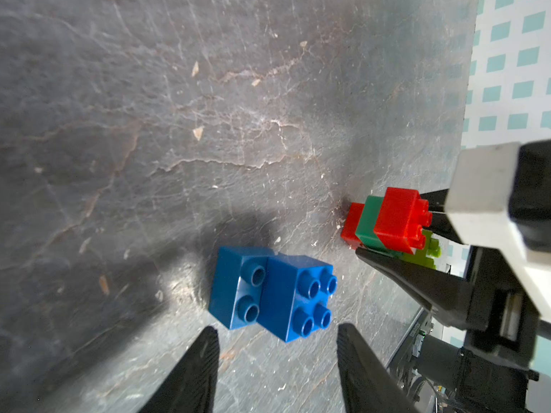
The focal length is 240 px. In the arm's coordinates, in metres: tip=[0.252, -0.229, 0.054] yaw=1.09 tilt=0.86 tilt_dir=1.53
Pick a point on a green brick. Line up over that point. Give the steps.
Green brick: at (365, 234)
Where the gripper would land: (241, 316)
Gap right in the image ≈ 0.108 m
Gap up in the image ≈ 0.017 m
Image right, in the arm's axes = (cos(yaw), sin(yaw)) = (cos(1.09), sin(1.09)) = (0.462, 0.887)
Image up, in the arm's axes = (-sin(yaw), cos(yaw)) = (-0.887, 0.462)
Move = gap right · image right + gap up · image up = 0.108 · (0.462, 0.887) + 0.017 · (-0.887, 0.462) = (0.035, 0.104) m
Target = tip + move = (0.252, -0.229) + (0.035, 0.104) = (0.287, -0.125) m
Distance to move = √(0.035² + 0.104²) = 0.110 m
Lined up before the move (within 0.02 m)? 0.110 ≥ 0.02, so no
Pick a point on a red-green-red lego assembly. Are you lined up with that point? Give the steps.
Red-green-red lego assembly: at (404, 216)
Where the gripper would land: (241, 316)
Gap right in the image ≈ 0.107 m
Gap up in the image ≈ 0.033 m
Image right, in the arm's axes = (cos(yaw), sin(yaw)) = (cos(1.09), sin(1.09)) = (0.462, 0.887)
Image up, in the arm's axes = (-sin(yaw), cos(yaw)) = (-0.887, 0.462)
Move = gap right · image right + gap up · image up = 0.107 · (0.462, 0.887) + 0.033 · (-0.887, 0.462) = (0.020, 0.110) m
Target = tip + move = (0.252, -0.229) + (0.020, 0.110) = (0.272, -0.119) m
Distance to move = √(0.020² + 0.110²) = 0.112 m
Lined up (within 0.02 m)? 0.112 ≥ 0.02, so no
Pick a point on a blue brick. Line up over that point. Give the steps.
Blue brick: at (241, 263)
Where the gripper would land: (241, 316)
Gap right in the image ≈ 0.001 m
Gap up in the image ≈ 0.023 m
Image right, in the arm's axes = (cos(yaw), sin(yaw)) = (cos(1.09), sin(1.09)) = (0.462, 0.887)
Image up, in the arm's axes = (-sin(yaw), cos(yaw)) = (-0.887, 0.462)
Move = gap right · image right + gap up · image up = 0.001 · (0.462, 0.887) + 0.023 · (-0.887, 0.462) = (-0.020, 0.012) m
Target = tip + move = (0.252, -0.229) + (-0.020, 0.012) = (0.232, -0.217) m
Distance to move = √((-0.020)² + 0.012²) = 0.023 m
Lined up before the move (within 0.02 m)? 0.023 ≥ 0.02, so no
